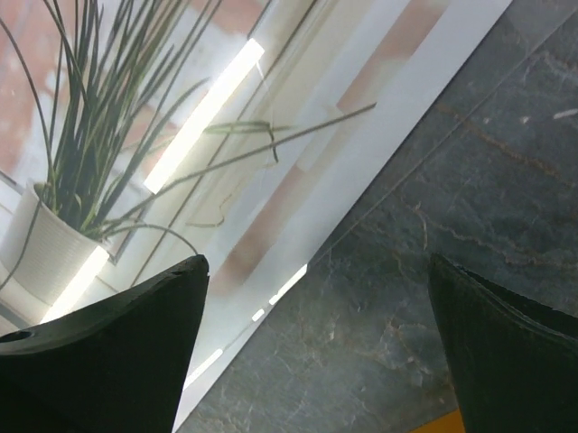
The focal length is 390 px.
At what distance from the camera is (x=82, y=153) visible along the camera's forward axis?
6.93 inches

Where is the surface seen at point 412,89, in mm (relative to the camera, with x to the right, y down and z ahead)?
(45, -47, 140)

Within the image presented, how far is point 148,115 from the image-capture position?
6.47 inches

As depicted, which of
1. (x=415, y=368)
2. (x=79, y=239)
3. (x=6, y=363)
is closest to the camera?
(x=6, y=363)

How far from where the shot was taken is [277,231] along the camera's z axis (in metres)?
0.164

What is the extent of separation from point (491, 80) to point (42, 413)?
0.152 m

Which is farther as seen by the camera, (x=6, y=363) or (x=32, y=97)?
(x=32, y=97)

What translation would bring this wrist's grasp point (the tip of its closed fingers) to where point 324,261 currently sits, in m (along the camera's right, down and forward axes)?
(0.004, 0.001, 0.013)

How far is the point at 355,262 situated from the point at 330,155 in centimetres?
4.4

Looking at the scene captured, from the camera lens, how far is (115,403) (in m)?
0.086

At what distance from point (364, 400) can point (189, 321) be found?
87mm

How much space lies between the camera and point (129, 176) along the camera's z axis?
173 millimetres

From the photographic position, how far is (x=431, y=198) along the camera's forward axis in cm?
14.5

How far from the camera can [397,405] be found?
16.3 cm

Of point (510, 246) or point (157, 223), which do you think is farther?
point (157, 223)

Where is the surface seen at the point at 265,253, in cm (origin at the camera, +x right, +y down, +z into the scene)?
(-0.9, 1.6, 16.7)

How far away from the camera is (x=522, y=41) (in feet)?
0.418

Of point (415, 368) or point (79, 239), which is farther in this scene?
point (79, 239)

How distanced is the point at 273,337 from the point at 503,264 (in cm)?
10.1

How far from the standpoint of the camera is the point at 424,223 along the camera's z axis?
0.483 ft

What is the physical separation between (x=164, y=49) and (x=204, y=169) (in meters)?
0.049

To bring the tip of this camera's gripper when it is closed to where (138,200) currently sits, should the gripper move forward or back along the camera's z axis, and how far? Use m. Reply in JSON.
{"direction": "forward", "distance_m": 0.026}

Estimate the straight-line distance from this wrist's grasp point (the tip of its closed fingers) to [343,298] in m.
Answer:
0.024

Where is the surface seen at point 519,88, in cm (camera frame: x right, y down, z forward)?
(8.1, -4.5, 13.0)

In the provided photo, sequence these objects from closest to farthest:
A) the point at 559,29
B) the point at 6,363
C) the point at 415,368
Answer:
the point at 6,363
the point at 559,29
the point at 415,368

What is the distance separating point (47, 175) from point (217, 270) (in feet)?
0.288

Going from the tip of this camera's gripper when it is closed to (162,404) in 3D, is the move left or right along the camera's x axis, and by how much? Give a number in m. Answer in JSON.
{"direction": "left", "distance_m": 0.046}
